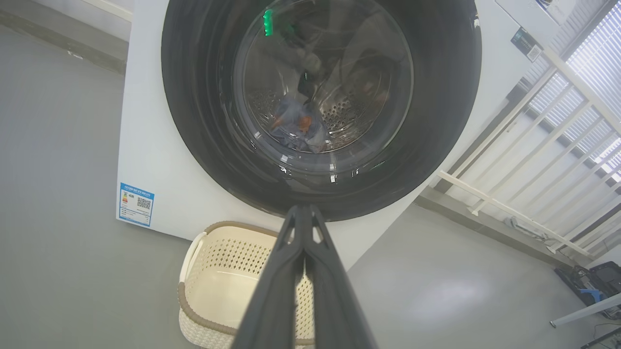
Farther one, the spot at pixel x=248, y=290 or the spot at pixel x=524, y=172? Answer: spot at pixel x=524, y=172
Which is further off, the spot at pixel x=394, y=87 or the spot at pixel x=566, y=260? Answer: spot at pixel x=566, y=260
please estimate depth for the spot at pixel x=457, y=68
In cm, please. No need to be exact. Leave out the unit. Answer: 35
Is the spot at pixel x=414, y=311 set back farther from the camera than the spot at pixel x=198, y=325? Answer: yes
